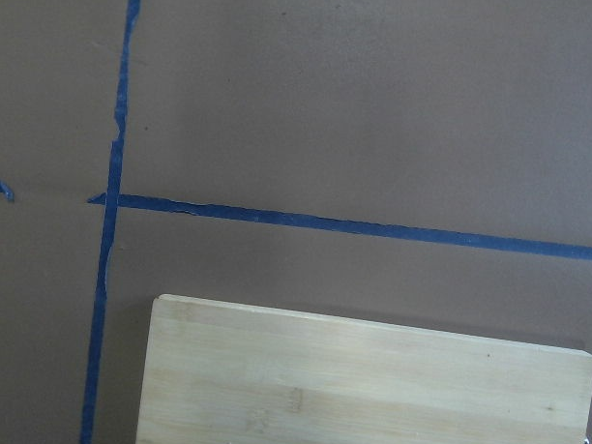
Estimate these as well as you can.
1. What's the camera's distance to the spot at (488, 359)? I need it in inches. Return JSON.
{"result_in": 13.3}
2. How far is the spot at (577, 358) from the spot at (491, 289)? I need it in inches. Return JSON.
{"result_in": 3.1}
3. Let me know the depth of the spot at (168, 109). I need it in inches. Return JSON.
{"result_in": 13.9}
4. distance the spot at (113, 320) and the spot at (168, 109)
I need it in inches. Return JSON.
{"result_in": 6.8}
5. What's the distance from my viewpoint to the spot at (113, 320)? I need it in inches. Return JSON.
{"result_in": 14.0}
